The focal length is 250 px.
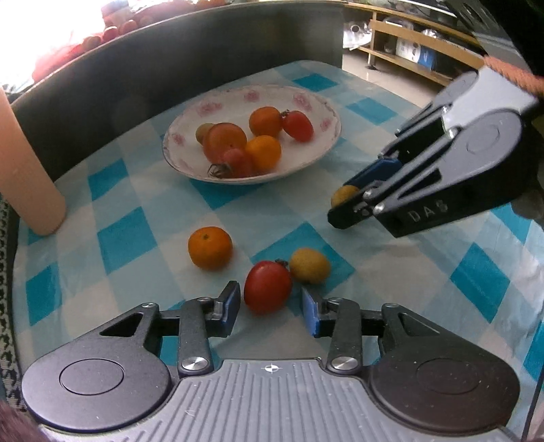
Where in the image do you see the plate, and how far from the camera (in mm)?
(315, 102), 254 mm

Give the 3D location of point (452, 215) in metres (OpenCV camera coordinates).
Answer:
(0.068, -0.006, 0.078)

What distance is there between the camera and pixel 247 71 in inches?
13.67

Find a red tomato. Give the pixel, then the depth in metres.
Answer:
[267,287], 0.134 metres

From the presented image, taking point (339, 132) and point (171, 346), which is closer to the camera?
point (171, 346)

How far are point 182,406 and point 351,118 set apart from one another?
316 millimetres

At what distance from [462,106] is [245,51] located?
0.331m

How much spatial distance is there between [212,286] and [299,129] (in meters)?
0.164

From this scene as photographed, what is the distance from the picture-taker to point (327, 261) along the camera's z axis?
159 millimetres

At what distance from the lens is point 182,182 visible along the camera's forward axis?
0.233 meters

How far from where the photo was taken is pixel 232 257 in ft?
0.597

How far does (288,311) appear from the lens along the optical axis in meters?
0.156

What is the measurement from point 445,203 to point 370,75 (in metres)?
1.334

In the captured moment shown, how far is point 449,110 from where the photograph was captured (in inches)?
4.31

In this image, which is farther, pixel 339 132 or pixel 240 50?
pixel 240 50

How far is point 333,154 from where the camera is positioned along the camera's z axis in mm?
242

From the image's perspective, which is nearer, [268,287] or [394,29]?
[268,287]

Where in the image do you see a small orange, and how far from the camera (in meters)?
(210,248), 0.164 meters

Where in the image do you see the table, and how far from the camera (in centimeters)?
[424, 271], 16.3 centimeters

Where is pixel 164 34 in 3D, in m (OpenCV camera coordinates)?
(-0.135, -0.245, 0.228)

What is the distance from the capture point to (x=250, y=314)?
0.156 metres
